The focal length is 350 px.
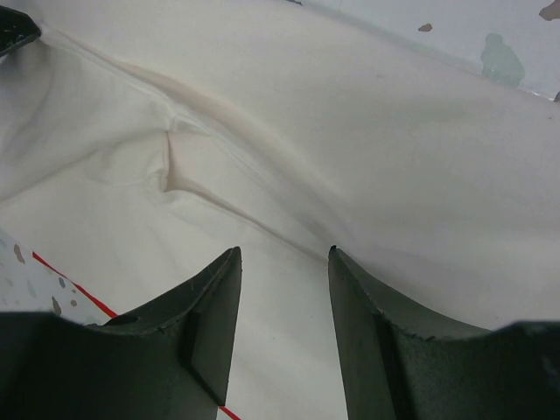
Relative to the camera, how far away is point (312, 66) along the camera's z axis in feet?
0.537

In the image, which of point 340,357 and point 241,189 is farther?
point 241,189

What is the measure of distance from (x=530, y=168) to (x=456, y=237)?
1.58 inches

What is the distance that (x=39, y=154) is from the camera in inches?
10.28

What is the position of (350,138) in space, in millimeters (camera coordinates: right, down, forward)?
(30, -36, 164)

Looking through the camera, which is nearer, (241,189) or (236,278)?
(236,278)

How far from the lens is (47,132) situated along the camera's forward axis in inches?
9.97

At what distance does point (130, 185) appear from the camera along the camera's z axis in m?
0.234

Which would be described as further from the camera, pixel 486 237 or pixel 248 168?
pixel 248 168

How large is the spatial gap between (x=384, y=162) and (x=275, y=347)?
0.130 metres

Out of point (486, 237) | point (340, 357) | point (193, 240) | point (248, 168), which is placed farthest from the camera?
point (193, 240)

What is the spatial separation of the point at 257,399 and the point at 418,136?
0.631 feet

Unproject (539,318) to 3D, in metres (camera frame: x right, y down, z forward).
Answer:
(0.109, 0.044, 0.147)

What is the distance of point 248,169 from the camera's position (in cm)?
19.1

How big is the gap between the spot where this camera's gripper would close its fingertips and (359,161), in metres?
0.058

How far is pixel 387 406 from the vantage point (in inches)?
2.74

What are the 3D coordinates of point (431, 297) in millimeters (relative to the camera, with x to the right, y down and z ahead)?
(70, 40, 165)

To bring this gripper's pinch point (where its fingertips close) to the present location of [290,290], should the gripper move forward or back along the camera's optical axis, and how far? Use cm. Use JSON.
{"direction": "forward", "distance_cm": 4.8}

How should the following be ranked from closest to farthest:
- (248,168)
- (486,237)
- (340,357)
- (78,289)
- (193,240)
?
(340,357)
(486,237)
(248,168)
(193,240)
(78,289)

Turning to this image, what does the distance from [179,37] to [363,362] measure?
191 millimetres

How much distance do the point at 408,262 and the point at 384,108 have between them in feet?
0.240

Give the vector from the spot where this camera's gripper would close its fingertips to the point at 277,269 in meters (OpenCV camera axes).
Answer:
(-0.004, 0.013, 0.048)

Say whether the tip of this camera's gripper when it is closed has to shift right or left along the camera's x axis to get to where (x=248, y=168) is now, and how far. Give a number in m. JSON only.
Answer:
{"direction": "left", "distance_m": 0.020}

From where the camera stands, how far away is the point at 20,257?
12.47 inches

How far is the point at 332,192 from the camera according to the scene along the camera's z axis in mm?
174

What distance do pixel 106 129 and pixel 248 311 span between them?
0.152 metres

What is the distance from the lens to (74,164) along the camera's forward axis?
0.256m
